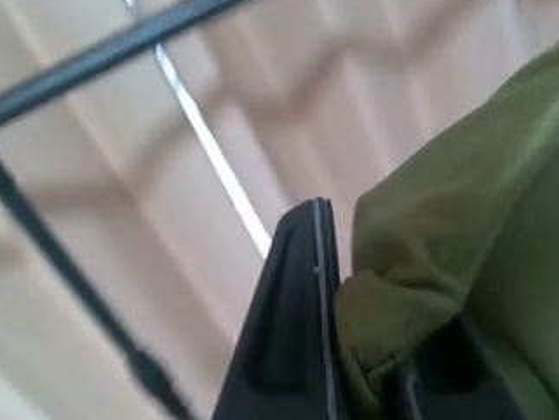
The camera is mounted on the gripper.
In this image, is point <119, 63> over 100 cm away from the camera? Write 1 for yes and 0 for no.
0
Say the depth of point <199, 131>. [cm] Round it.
66 cm from the camera.
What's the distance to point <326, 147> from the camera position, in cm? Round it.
75 cm.
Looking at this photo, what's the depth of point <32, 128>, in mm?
The depth is 649 mm.
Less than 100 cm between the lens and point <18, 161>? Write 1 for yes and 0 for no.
1
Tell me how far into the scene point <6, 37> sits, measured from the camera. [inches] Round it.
It's 25 in away.
